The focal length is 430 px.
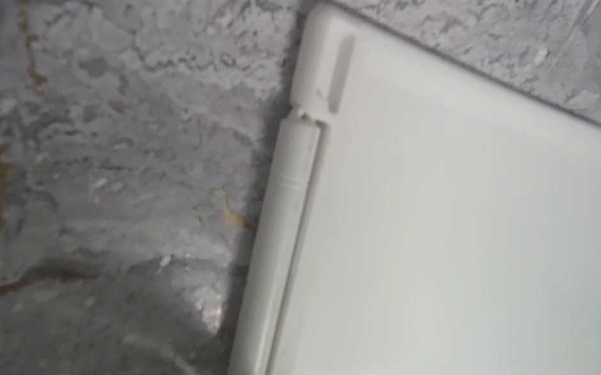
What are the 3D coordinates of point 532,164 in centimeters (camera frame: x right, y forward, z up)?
(5.8, 12.3, 0.5)

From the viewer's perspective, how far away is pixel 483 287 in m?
0.124

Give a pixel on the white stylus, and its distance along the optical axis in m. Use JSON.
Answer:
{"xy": [291, 179], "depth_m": 0.084}

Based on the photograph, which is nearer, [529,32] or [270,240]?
[270,240]

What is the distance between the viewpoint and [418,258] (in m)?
0.109

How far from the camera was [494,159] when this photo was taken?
115 millimetres

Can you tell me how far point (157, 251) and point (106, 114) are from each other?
0.024m

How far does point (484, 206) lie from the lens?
4.58 inches

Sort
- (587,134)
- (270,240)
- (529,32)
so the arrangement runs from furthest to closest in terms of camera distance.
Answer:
(587,134) → (529,32) → (270,240)

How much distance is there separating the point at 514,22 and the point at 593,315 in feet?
0.332

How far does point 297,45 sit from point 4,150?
52mm

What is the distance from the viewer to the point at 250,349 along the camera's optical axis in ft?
0.284

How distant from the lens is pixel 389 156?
0.321ft

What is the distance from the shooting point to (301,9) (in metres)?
0.079

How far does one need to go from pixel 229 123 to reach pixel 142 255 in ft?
0.088

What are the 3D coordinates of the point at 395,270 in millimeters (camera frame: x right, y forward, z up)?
(21, 106, -18)

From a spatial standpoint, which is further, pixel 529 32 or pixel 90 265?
pixel 529 32

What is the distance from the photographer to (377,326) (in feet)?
0.353
